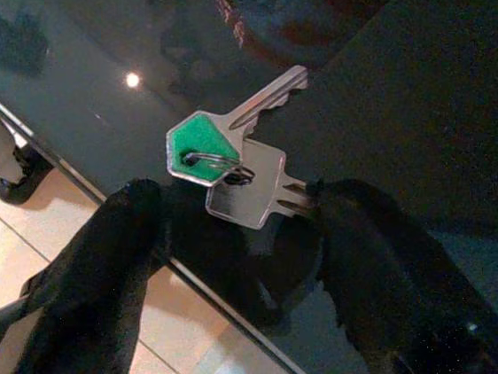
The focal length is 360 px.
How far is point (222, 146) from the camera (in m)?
0.100
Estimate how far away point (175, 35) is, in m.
0.121
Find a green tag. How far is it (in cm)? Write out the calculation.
Location: (198, 135)
Opposite edges: (177, 129), (219, 177)
Size in pixels = √((219 − 177)² + (177 − 129)²) = 64 px
True size ≈ 1.8 cm
Depth = focal length × true size ÷ size in pixels = 360 × 1.8 ÷ 64 = 10.1 cm
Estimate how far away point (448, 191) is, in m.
0.104
